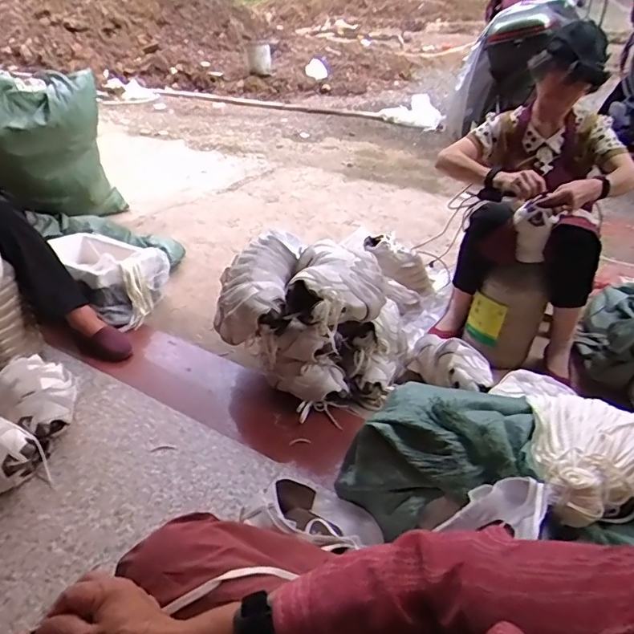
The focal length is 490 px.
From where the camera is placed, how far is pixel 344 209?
2732mm

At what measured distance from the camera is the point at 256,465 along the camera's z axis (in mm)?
1086

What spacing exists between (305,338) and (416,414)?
0.372m

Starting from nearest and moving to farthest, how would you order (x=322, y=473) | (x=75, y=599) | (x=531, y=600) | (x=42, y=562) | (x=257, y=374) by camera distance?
(x=531, y=600) < (x=75, y=599) < (x=42, y=562) < (x=322, y=473) < (x=257, y=374)

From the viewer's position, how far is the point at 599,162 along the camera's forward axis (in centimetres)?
160.3

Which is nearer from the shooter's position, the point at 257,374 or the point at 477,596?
the point at 477,596

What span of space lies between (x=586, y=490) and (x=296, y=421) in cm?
65.1

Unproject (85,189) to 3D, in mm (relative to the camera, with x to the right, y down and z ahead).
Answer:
(-993, -545, 2080)

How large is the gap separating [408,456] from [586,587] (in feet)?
1.923

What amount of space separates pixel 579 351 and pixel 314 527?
1201mm

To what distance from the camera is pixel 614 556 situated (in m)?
0.274

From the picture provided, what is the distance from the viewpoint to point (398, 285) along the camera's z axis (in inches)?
67.83

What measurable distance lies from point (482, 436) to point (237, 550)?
489mm

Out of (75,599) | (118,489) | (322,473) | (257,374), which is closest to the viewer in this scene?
(75,599)

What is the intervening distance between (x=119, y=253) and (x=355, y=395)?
1004 mm

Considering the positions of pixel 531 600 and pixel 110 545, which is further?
pixel 110 545

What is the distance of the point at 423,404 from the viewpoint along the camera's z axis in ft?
2.930

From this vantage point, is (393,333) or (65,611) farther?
(393,333)

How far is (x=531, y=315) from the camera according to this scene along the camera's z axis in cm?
145.4

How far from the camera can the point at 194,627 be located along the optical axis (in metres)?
0.378

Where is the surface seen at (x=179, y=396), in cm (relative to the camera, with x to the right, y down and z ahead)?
(-37.8, 21.7, 133.1)

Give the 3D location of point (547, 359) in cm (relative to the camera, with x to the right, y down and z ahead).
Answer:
(71.1, 13.0, 149.4)

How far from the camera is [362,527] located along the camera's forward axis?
92.6cm
